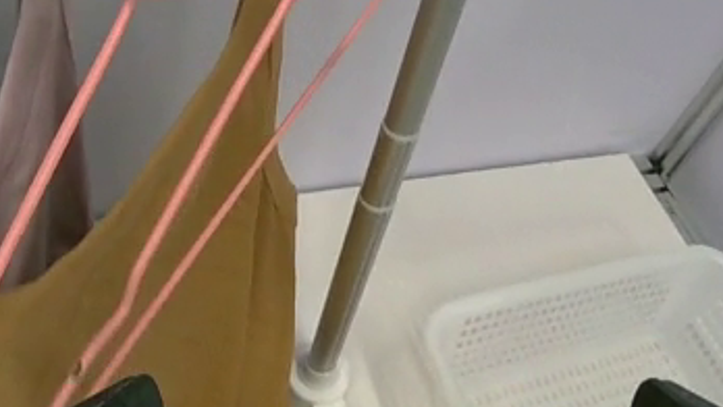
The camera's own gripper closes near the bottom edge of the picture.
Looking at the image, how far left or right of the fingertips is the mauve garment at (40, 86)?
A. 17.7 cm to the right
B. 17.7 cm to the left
B. 17.7 cm to the left
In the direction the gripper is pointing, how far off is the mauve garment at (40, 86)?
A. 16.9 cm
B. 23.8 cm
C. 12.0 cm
B. 23.8 cm
